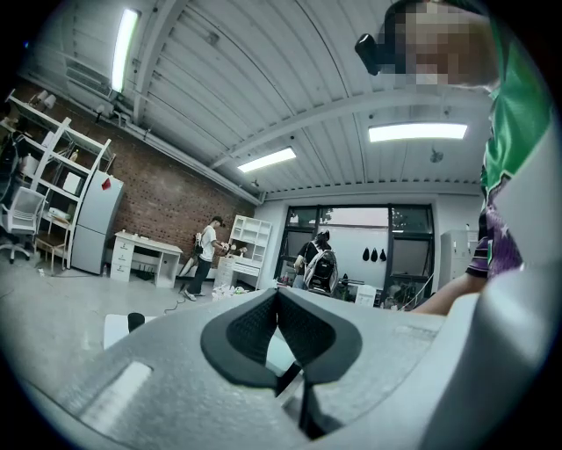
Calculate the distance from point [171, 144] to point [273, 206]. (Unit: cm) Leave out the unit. 318.0
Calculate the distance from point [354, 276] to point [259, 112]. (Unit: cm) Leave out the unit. 349.5
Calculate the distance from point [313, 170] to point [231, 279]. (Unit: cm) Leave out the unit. 300.2
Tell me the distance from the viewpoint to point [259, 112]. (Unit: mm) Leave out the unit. 1571
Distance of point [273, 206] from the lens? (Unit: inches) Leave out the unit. 158.2
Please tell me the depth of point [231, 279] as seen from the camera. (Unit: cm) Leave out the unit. 281.8
